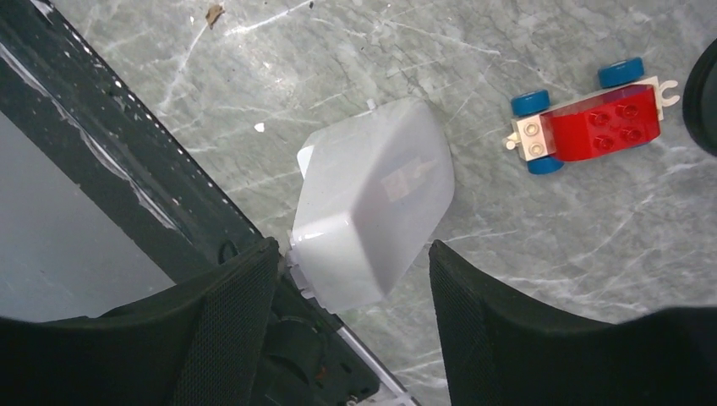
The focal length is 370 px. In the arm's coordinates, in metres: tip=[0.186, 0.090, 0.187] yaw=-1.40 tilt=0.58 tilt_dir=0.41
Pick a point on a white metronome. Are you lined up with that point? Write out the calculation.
White metronome: pixel (373, 203)
Going straight down, the gripper lands at: (351, 247)
Offset right in the image ~ 0.008 m
Offset up in the image ~ 0.017 m
Image right, in the arm's axes = (cos(yaw), sin(yaw)) = (cos(-1.40), sin(-1.40)) = (0.170, -0.985)
Image up, in the arm's axes = (-sin(yaw), cos(yaw)) = (0.985, 0.170)
Move = offset right * image right + offset up * image up = 0.008 * (0.170, -0.985) + 0.017 * (0.985, 0.170) = (0.018, -0.005) m
Goal = tip + move = (0.186, 0.090) + (0.018, -0.005) = (0.204, 0.085) m
Distance to move = sqrt(0.018**2 + (-0.005)**2) = 0.019 m
Lined up (within 0.02 m)? 0.019 < 0.02, so yes
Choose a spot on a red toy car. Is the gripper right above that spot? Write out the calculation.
Red toy car: pixel (591, 126)
Going straight down, the gripper lands at: (351, 247)
Offset right in the image ~ 0.132 m
Offset up in the image ~ 0.038 m
Image right, in the arm's axes = (cos(yaw), sin(yaw)) = (cos(-1.40), sin(-1.40)) = (0.170, -0.985)
Image up, in the arm's axes = (-sin(yaw), cos(yaw)) = (0.985, 0.170)
Move = offset right * image right + offset up * image up = 0.132 * (0.170, -0.985) + 0.038 * (0.985, 0.170) = (0.060, -0.124) m
Goal = tip + move = (0.186, 0.090) + (0.060, -0.124) = (0.246, -0.034) m
Distance to move = sqrt(0.060**2 + (-0.124)**2) = 0.138 m
Lined up (within 0.02 m)? 0.138 >= 0.02, so no
